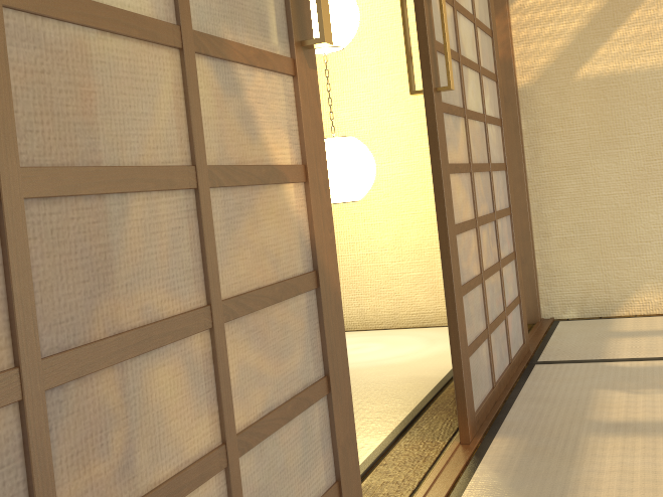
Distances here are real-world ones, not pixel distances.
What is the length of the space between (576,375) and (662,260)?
1399mm

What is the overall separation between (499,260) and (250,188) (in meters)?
2.11

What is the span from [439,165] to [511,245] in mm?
1226

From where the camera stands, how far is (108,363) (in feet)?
3.05

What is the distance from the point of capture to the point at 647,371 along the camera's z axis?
3141mm

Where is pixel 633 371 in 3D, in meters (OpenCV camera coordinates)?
(1.06, 0.43, 3.16)

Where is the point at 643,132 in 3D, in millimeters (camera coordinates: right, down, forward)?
(1500, -560, 4297)

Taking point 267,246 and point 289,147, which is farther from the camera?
point 289,147

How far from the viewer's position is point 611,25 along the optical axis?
4297 mm

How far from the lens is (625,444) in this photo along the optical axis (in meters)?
2.36

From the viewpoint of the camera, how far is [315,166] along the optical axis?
1.54m

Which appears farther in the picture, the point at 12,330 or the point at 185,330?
the point at 185,330

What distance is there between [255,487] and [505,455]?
128 cm

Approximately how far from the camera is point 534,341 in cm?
395

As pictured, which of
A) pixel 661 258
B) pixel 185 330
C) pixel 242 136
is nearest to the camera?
pixel 185 330

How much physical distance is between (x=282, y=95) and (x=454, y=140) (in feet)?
4.44

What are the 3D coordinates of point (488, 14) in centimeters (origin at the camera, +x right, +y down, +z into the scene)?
(63, -95, 358)

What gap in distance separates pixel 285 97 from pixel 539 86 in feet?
10.6

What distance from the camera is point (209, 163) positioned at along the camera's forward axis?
119cm

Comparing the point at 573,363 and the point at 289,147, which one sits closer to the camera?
the point at 289,147

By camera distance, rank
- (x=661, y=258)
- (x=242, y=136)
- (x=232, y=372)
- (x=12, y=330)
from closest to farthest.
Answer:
1. (x=12, y=330)
2. (x=232, y=372)
3. (x=242, y=136)
4. (x=661, y=258)

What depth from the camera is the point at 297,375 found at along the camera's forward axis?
4.65ft

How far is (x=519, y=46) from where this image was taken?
4.45m
